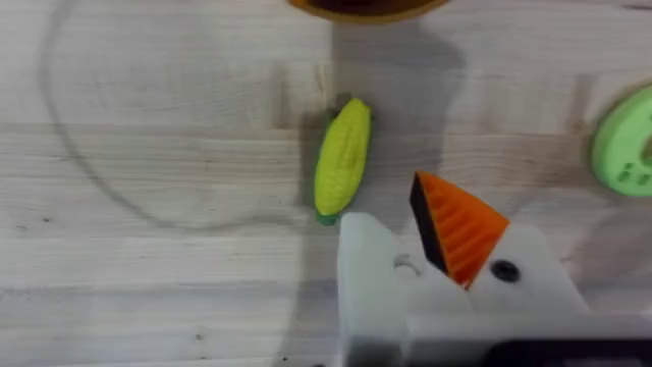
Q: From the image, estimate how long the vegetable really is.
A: 96 millimetres
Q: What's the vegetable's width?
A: 33 millimetres
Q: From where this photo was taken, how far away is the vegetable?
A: 258 millimetres
